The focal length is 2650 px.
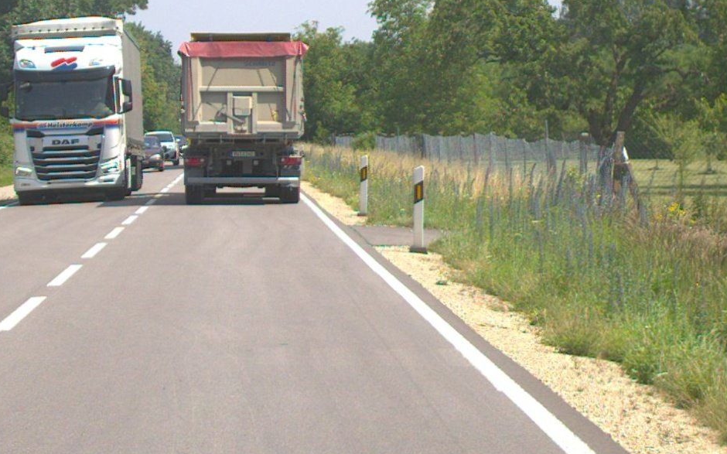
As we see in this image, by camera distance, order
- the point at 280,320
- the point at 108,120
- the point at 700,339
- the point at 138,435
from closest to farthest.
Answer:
1. the point at 138,435
2. the point at 700,339
3. the point at 280,320
4. the point at 108,120

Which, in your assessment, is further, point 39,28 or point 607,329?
point 39,28

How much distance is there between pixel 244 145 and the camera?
5500 cm

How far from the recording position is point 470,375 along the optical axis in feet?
54.9

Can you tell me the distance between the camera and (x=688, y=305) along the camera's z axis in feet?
72.8

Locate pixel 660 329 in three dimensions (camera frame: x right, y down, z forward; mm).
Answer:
(2170, 740, 19533)

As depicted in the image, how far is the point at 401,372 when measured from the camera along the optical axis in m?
17.0

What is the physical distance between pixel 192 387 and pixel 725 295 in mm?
7315

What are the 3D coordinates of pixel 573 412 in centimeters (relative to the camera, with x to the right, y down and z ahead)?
(114, 100, 1446)

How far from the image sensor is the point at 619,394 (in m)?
16.2

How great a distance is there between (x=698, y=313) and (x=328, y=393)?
18.7 ft

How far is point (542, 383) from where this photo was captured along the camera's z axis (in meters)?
16.2

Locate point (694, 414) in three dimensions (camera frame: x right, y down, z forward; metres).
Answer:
(1.93, 1.08, 15.59)

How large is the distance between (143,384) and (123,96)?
4653cm

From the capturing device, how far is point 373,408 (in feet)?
48.3

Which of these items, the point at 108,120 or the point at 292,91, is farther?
the point at 108,120

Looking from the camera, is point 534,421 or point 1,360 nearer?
point 534,421

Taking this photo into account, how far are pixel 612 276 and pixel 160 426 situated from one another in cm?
1074

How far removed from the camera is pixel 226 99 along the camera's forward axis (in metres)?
54.3

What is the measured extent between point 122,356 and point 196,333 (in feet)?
7.37

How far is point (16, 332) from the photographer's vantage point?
1995 cm

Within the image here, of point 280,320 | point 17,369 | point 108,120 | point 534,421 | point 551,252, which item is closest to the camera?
point 534,421

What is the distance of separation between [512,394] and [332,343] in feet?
12.3
